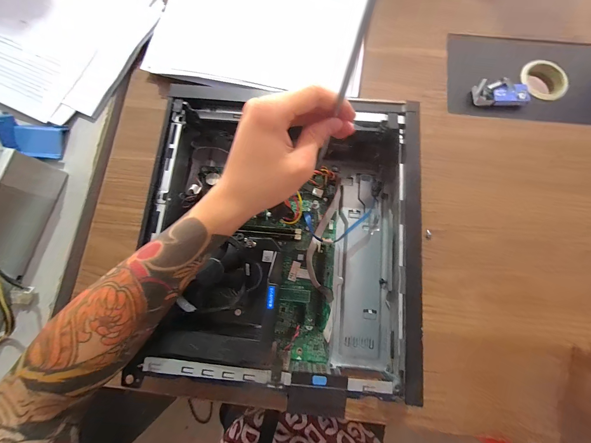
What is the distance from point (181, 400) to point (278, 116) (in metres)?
1.167

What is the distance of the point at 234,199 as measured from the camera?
196 millimetres

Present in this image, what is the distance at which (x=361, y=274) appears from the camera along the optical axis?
339 mm

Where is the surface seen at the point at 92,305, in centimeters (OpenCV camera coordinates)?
(-15.7, 6.6, 19.8)

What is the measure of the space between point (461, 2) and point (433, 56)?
14.3cm

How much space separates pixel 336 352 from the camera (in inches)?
12.67

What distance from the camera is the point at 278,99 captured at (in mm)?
179

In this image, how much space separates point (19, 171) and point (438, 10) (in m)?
0.720

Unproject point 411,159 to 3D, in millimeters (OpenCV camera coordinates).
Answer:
(127, -68, 279)

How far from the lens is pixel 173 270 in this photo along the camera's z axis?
0.671 feet

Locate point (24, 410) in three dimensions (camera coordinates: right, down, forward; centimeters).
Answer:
(-20.6, 14.4, 19.4)

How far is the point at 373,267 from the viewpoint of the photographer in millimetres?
341

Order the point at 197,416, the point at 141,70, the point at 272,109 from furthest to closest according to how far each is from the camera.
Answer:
the point at 197,416
the point at 141,70
the point at 272,109

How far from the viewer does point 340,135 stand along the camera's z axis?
23.1cm

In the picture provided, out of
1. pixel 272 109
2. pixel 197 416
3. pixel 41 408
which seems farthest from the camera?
pixel 197 416

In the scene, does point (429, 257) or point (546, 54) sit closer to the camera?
point (429, 257)

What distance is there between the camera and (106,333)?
200 millimetres

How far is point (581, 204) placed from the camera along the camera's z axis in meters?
0.360

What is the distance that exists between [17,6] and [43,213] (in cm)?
47.9

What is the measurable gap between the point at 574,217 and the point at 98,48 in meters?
0.774

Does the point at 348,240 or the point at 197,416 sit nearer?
the point at 348,240

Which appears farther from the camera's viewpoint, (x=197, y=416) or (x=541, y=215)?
(x=197, y=416)

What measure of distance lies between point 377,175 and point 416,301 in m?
0.183
